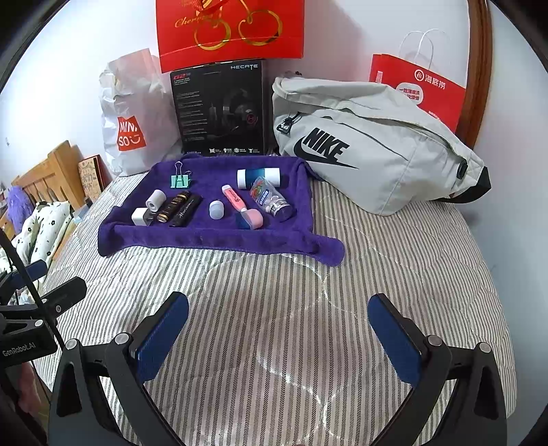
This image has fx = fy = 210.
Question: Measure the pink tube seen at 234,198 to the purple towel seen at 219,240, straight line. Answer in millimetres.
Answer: 96 millimetres

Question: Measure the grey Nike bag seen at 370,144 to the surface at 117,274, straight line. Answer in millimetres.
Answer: 440 millimetres

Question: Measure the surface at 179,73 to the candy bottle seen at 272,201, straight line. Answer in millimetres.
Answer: 360 millimetres

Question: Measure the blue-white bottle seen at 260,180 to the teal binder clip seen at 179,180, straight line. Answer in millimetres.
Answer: 177 millimetres

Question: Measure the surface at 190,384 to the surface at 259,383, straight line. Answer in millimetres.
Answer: 73 millimetres

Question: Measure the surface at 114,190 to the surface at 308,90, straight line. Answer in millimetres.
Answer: 505 millimetres

